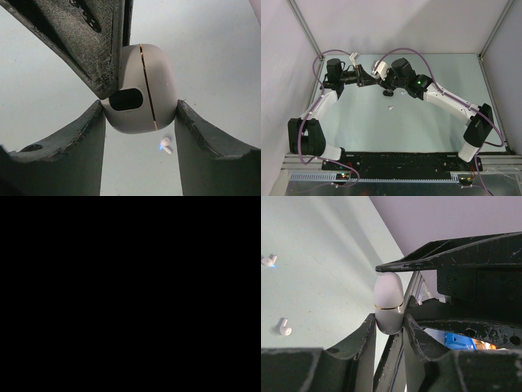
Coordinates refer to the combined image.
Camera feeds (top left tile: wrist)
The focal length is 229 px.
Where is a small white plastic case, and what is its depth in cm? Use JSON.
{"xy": [143, 88], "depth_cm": 12.2}
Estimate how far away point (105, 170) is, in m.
0.37
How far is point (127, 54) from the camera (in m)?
0.12
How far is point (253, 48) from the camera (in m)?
0.52
